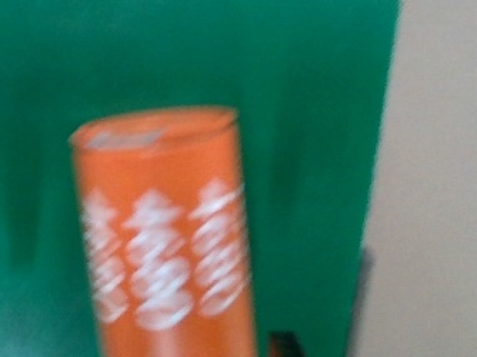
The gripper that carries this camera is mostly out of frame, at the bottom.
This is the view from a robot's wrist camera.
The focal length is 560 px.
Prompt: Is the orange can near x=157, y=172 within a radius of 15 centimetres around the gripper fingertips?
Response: Yes

